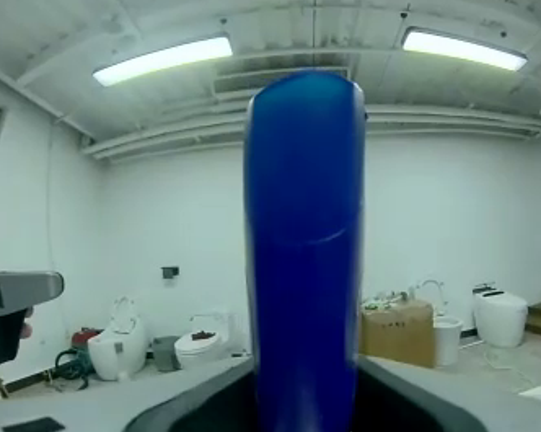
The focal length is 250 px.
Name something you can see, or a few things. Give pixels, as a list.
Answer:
- blue bottle (303, 277)

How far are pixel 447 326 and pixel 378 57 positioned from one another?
2.598m

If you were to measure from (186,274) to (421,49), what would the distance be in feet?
10.298

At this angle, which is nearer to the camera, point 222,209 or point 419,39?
point 419,39

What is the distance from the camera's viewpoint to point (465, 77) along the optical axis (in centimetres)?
201.7

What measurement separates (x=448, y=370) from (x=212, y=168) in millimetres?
3252

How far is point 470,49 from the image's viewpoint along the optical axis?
132.8 cm

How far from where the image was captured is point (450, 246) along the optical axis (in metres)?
2.335

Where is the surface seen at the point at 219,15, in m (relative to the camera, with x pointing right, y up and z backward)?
(-0.443, 1.553, -1.646)

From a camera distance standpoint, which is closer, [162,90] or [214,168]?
[162,90]

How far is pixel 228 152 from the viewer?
9.806 feet

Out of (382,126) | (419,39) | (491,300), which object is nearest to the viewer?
(419,39)

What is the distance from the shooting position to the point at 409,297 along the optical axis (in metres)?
1.950

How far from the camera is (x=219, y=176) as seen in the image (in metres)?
2.943

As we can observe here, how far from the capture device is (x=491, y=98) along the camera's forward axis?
2.247 m

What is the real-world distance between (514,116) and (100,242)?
5453mm

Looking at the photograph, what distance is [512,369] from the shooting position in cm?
118.3

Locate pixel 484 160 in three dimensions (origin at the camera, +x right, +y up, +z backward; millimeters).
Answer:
(2721, 779, -2429)
